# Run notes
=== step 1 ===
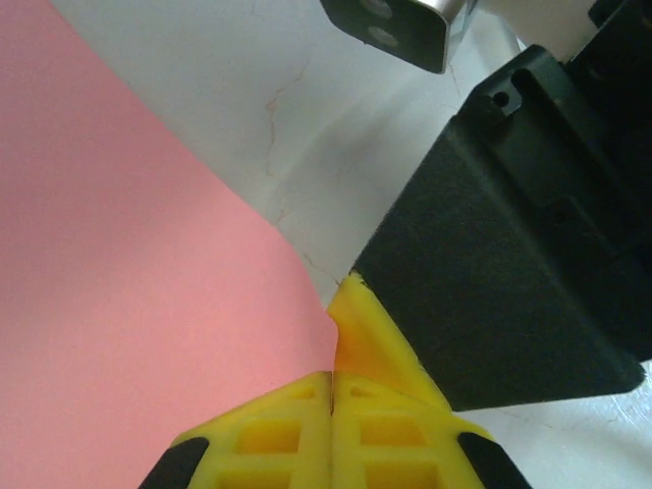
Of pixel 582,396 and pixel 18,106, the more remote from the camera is pixel 18,106.
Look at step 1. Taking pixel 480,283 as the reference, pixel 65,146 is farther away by 2.2 in.
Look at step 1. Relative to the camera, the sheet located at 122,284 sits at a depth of 5.1 in.
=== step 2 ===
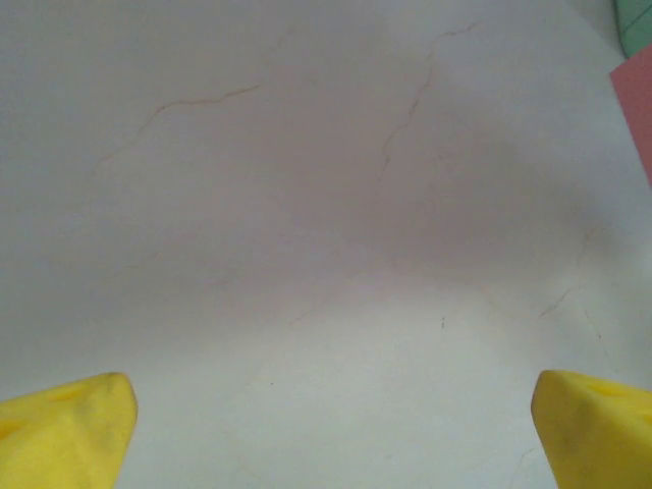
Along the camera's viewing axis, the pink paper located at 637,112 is 8.7 in out.
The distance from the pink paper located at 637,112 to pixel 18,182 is 13.9 in.
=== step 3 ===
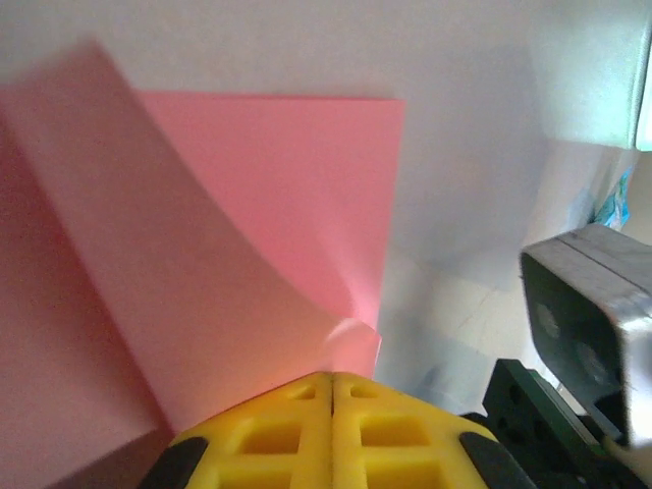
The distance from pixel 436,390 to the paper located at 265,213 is 5.5 in.
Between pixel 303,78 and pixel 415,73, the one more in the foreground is pixel 303,78.
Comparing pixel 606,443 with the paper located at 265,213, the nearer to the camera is the paper located at 265,213.
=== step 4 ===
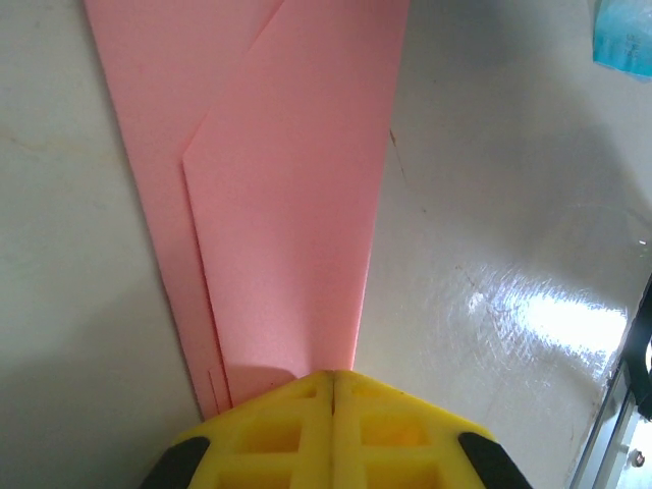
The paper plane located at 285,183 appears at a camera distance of 3.4 in.
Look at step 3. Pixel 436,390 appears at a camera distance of 7.0 in.
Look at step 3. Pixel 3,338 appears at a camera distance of 1.9 in.
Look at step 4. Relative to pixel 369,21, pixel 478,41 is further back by 1.2 in.
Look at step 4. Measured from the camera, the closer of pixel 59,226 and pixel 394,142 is pixel 59,226.
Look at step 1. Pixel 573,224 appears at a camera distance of 2.9 in.
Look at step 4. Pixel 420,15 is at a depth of 4.3 in.
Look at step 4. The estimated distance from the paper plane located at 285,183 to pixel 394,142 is 1.5 in.
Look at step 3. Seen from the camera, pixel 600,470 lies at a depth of 4.4 in.
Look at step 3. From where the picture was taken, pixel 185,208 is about 2.4 in away.
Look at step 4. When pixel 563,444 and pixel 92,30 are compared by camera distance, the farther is pixel 563,444.
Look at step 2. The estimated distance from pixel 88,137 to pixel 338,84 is 7.0 in.
